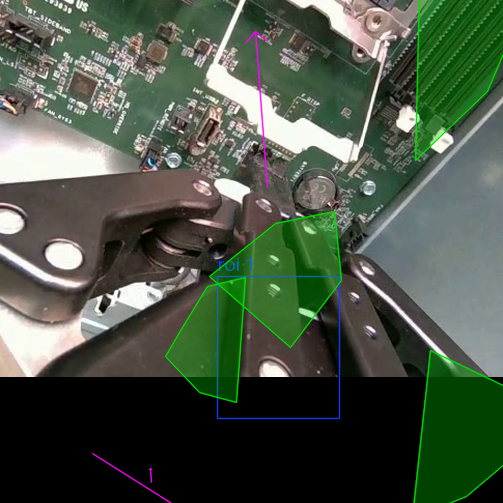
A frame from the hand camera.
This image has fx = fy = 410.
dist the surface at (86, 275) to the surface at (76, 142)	6.4 in
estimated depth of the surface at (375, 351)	3.2 in
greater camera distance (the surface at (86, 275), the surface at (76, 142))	the surface at (76, 142)
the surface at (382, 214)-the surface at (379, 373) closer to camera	the surface at (379, 373)
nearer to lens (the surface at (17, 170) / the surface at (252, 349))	the surface at (252, 349)
